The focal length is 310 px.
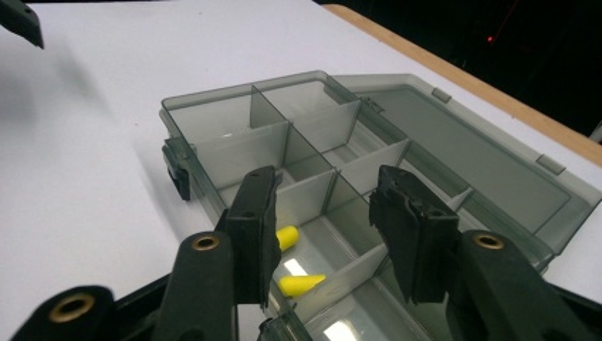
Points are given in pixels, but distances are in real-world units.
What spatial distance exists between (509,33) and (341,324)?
1963 mm

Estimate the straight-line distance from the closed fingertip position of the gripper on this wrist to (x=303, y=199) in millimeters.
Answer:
58

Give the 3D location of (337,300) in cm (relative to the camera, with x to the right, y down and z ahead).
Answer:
(1.9, 6.6, 15.8)

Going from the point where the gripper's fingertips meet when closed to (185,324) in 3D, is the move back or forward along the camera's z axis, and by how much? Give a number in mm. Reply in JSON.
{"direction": "back", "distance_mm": 65}

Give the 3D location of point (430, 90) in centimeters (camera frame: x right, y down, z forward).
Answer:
(14.1, -8.7, 32.9)

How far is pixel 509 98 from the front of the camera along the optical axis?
405mm

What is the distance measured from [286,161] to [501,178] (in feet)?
0.590

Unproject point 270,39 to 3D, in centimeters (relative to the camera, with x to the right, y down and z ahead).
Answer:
(-3.7, -16.6, 38.5)

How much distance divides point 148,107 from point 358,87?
189 millimetres

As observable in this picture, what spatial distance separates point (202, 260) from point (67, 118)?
23.7 cm

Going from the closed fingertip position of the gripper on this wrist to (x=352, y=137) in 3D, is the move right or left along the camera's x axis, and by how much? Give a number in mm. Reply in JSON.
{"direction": "right", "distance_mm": 33}

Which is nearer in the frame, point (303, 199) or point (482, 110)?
point (303, 199)

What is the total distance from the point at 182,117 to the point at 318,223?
11.2 cm

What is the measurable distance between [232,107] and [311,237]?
10.9 cm

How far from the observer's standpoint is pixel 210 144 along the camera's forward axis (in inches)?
6.76

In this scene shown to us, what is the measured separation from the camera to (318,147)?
235mm

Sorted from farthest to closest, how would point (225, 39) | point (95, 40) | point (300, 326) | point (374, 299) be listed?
point (225, 39) → point (95, 40) → point (374, 299) → point (300, 326)

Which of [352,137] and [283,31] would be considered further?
[283,31]

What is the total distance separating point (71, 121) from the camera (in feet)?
0.750

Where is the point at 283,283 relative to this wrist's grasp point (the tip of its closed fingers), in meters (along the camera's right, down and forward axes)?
(-0.017, 0.046, 0.037)

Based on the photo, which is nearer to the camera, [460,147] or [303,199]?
[303,199]

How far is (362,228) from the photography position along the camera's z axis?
0.168 metres

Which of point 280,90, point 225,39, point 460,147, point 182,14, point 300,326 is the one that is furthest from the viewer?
point 182,14

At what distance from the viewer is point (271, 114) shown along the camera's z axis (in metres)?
0.210

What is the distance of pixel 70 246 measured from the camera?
0.161 m

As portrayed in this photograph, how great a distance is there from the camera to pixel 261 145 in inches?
7.71

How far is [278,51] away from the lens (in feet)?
1.191
